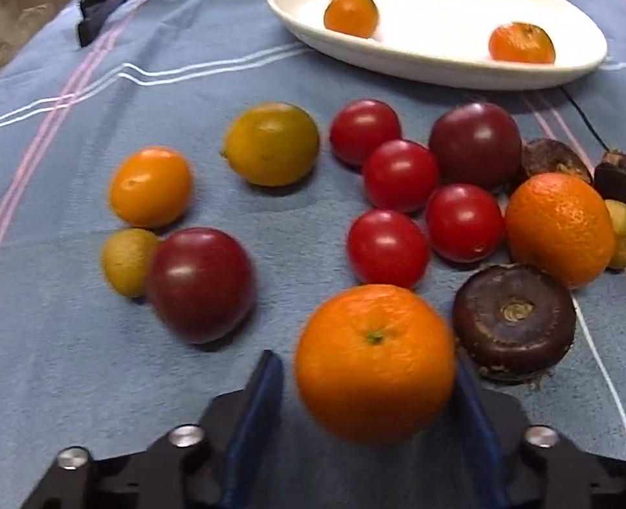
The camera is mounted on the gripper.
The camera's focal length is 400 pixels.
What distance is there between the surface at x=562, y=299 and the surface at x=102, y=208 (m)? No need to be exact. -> 0.20
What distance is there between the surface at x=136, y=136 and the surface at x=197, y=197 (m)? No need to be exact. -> 0.07
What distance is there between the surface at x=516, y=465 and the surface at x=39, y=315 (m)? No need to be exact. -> 0.19
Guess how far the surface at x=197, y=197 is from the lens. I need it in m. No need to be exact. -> 0.18
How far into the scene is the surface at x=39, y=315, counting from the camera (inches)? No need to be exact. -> 6
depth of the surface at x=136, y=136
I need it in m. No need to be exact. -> 0.21
